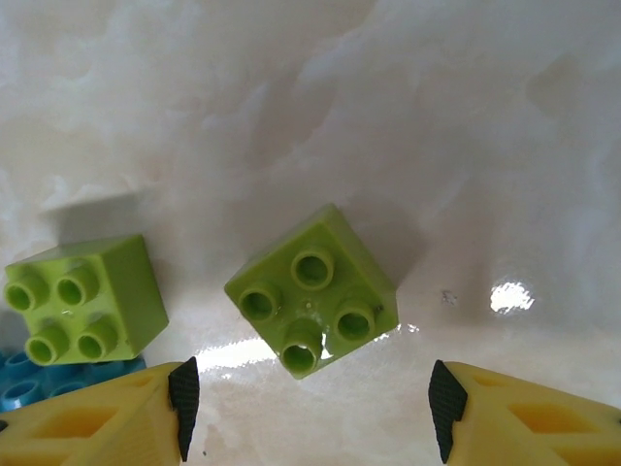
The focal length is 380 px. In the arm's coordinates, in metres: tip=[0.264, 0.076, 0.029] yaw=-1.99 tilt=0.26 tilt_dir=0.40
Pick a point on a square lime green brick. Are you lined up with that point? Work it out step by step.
Square lime green brick: at (315, 295)
Going straight down, the gripper lands at: (313, 380)
Offset right in the image: about 0.000 m
Offset up in the image: about 0.021 m
Image right, in the arm's axes = (cos(yaw), sin(yaw)) = (cos(-1.99), sin(-1.99)) = (-0.407, -0.913)
Image up, in the arm's axes = (-sin(yaw), cos(yaw)) = (0.913, -0.407)
Move = offset right * image right + offset up * image up = 0.000 * (-0.407, -0.913) + 0.021 * (0.913, -0.407) = (0.019, -0.009) m
Goal = tip + move = (0.264, 0.076) + (0.019, -0.009) = (0.283, 0.067) m
Distance to move = sqrt(0.019^2 + (-0.009)^2) = 0.021 m
Lined up (within 0.02 m)? 0.021 >= 0.02, so no
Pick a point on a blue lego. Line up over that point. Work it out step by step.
Blue lego: at (26, 382)
Going straight down, the gripper lands at: (313, 380)
Offset right in the image: about -0.088 m
Offset up in the image: about -0.014 m
Image right, in the arm's axes = (cos(yaw), sin(yaw)) = (cos(-1.99), sin(-1.99)) = (-0.407, -0.913)
Image up, in the arm's axes = (-sin(yaw), cos(yaw)) = (0.913, -0.407)
Move = offset right * image right + offset up * image up = -0.088 * (-0.407, -0.913) + (-0.014) * (0.913, -0.407) = (0.023, 0.086) m
Goal = tip + move = (0.264, 0.076) + (0.023, 0.086) = (0.287, 0.162) m
Distance to move = sqrt(0.023^2 + 0.086^2) = 0.089 m
Lined up to begin with (within 0.02 m)? 0.089 >= 0.02, so no
